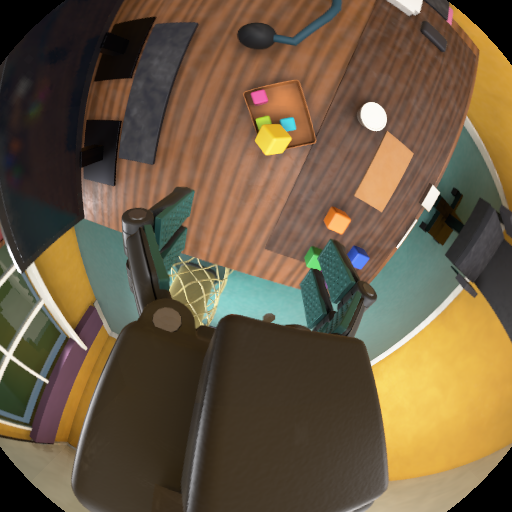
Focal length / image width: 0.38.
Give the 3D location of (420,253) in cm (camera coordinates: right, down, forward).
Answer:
(175.9, -2.7, 153.0)

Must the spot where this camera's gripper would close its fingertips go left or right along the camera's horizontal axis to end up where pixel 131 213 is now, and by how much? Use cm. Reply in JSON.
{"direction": "left", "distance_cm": 5.5}

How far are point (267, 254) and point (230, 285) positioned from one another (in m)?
1.23

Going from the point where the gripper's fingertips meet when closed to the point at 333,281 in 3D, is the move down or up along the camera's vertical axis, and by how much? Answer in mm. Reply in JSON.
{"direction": "down", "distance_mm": 23}

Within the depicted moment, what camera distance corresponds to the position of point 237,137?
0.50m

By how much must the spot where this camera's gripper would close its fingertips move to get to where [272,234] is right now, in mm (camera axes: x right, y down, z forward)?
(60, -70, 545)

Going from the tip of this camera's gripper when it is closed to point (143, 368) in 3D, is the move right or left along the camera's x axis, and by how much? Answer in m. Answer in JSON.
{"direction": "left", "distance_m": 0.023}

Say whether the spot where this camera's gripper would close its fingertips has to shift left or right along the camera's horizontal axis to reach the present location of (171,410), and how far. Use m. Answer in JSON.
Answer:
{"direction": "left", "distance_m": 0.016}

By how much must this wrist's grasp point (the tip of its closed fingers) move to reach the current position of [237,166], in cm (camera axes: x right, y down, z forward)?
(-5.6, -27.2, 41.7)

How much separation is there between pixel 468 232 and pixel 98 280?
401.2 centimetres

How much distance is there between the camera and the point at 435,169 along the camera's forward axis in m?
0.45

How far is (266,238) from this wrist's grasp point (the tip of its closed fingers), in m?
0.57

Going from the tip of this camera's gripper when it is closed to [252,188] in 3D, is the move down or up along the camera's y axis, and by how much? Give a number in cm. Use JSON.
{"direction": "up", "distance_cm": 21.1}

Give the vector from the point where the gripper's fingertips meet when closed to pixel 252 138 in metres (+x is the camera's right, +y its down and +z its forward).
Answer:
(-0.009, -0.342, 0.362)

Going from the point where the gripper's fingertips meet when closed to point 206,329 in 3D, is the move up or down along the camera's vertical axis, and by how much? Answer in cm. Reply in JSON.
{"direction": "down", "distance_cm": 2.8}

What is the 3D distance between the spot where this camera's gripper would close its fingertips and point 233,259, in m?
0.64

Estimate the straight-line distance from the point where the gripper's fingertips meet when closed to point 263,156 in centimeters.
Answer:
49.3

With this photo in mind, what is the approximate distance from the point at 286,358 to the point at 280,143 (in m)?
0.50

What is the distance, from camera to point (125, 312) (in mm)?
2451

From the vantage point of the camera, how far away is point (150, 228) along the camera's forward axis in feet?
0.24
